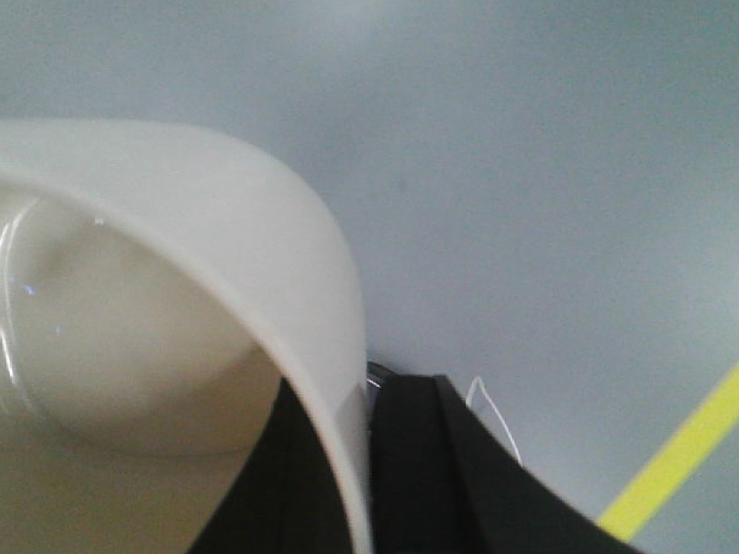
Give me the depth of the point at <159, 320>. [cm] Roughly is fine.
16 cm

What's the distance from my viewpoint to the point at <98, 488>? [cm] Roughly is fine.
17 cm

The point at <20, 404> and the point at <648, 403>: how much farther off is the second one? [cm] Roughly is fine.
91 cm

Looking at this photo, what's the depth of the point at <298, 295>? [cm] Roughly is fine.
10 cm

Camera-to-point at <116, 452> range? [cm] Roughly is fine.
18 cm

